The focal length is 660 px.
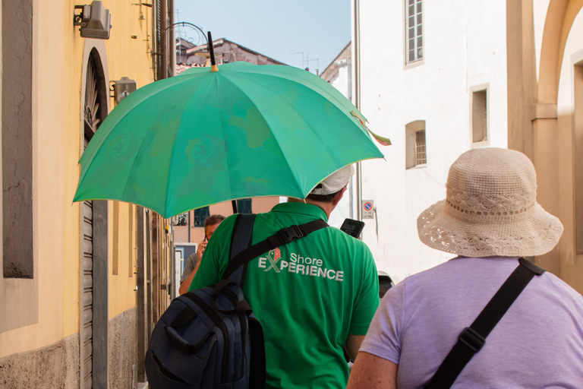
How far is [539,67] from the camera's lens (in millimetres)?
9766

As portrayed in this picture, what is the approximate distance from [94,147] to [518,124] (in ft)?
29.5

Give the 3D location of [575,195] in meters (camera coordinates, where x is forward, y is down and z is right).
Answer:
(8.84, 0.02, 3.81)

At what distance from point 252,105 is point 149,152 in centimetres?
45

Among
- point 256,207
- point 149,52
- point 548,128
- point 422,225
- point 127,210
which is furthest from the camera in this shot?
point 256,207

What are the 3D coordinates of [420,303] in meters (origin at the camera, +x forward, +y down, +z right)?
(1.79, 0.30, 0.35)

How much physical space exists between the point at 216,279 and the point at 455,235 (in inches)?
37.9

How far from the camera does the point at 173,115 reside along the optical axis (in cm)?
256

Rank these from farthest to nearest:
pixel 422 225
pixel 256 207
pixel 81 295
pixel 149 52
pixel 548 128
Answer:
pixel 256 207, pixel 149 52, pixel 548 128, pixel 81 295, pixel 422 225

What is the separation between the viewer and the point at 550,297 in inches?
68.0

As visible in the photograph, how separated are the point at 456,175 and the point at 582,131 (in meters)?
7.68

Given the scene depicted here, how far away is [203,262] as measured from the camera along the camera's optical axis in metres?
2.47

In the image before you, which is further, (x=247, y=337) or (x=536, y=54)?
(x=536, y=54)

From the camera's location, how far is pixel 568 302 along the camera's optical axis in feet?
5.71

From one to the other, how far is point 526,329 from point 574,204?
781 cm

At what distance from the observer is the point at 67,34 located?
14.8 ft

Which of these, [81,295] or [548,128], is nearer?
[81,295]

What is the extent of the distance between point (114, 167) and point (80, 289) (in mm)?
2621

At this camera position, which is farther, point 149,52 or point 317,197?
point 149,52

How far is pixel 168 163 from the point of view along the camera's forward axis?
250 cm

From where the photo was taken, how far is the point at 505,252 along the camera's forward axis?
5.93 feet

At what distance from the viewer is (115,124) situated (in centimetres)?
267

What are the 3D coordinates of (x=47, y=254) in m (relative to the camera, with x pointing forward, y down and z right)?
(3.83, 0.35, -1.42)
